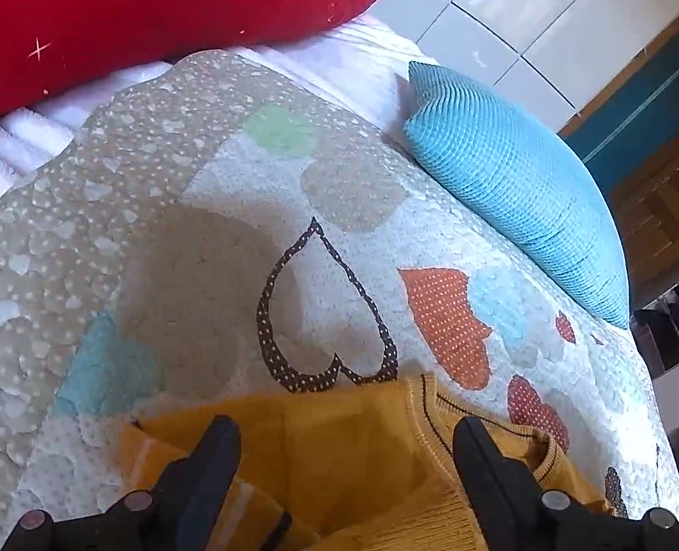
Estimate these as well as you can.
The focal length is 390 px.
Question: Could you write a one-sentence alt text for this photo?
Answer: A robot gripper reaches toward a mustard-yellow knit garment lying on a bed with colorful bedding and pillows.

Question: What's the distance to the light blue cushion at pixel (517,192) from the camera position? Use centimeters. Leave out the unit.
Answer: 40.4

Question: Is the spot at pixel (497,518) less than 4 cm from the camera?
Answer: nope

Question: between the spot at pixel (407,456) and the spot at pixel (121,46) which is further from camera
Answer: spot at pixel (121,46)

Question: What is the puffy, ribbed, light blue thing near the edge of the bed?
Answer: A cushion

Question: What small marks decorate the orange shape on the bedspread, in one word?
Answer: Dots

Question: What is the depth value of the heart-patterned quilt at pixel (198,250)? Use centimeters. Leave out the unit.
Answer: 21.9

